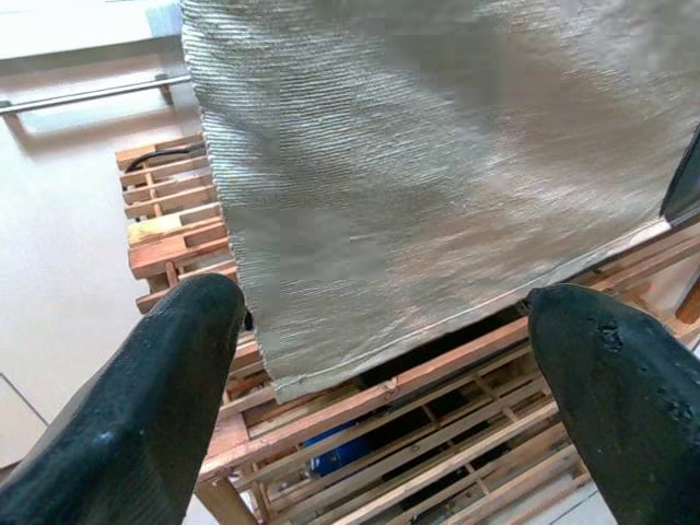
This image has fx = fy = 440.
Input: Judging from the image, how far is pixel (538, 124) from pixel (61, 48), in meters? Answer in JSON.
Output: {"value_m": 0.515}
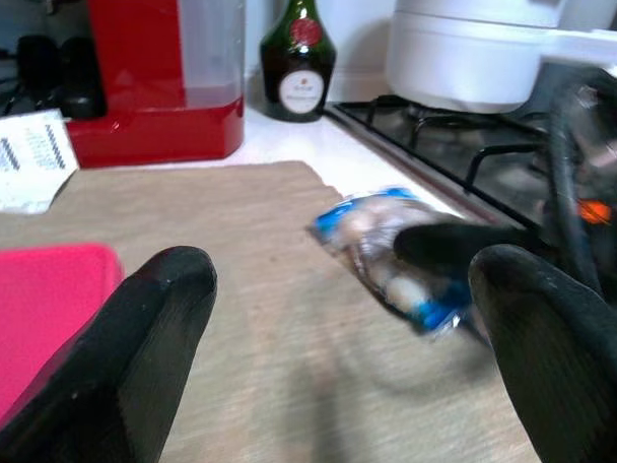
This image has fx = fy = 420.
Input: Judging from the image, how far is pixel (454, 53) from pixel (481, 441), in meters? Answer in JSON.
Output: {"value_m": 0.415}
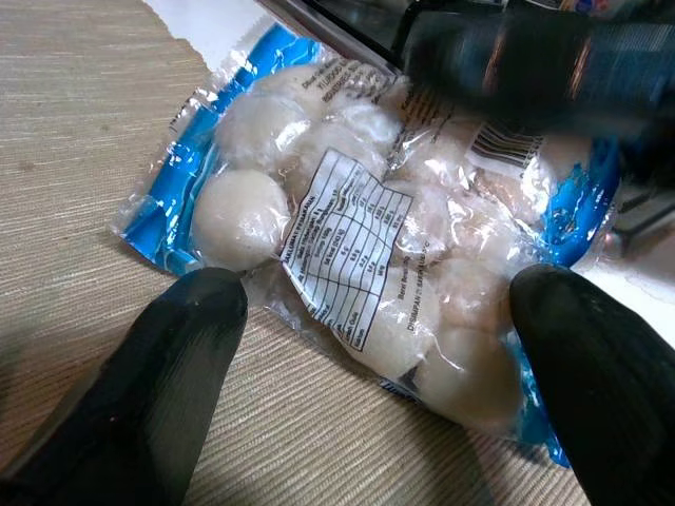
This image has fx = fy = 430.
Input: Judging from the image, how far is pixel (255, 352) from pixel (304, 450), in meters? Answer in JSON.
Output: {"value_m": 0.026}
